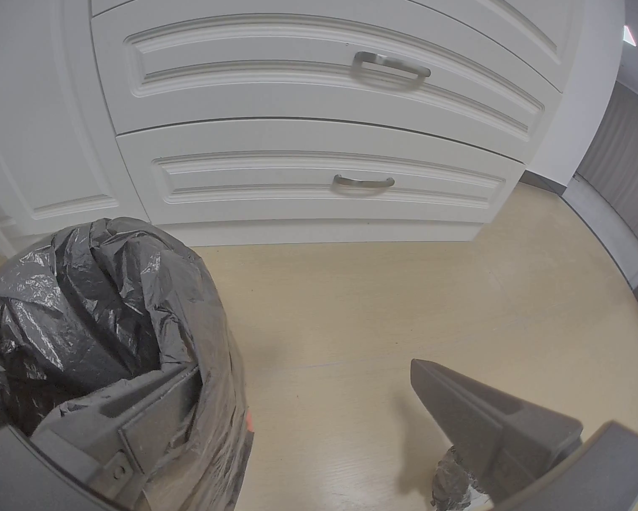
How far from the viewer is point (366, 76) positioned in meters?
0.237

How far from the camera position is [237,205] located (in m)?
0.363

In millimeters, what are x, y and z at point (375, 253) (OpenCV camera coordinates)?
(128, -5, 486)

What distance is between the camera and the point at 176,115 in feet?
0.758

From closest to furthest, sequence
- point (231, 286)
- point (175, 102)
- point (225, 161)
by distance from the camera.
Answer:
point (175, 102) < point (225, 161) < point (231, 286)

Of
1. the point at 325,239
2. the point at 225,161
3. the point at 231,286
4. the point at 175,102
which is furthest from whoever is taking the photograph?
the point at 325,239

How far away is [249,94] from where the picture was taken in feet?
0.771

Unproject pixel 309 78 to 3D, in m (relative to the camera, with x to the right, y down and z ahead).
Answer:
(-0.009, -0.226, 0.233)

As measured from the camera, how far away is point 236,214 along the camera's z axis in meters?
0.376

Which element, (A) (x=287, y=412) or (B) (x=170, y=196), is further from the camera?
(B) (x=170, y=196)

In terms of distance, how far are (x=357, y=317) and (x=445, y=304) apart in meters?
0.199

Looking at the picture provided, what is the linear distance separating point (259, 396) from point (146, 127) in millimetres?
422

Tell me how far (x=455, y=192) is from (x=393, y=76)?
10.63 inches

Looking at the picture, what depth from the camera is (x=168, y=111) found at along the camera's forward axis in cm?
22.4

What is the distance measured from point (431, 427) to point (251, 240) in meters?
0.469

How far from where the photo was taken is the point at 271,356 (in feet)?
1.040

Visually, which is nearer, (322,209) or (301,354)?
(301,354)

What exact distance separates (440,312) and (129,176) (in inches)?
24.51

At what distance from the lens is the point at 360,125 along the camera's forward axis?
0.290m

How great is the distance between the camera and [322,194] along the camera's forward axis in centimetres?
37.8

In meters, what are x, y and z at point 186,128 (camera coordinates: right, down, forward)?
(-0.183, -0.179, 0.248)

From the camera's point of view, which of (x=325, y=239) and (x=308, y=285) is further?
(x=325, y=239)

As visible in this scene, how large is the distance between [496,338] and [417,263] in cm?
24.0
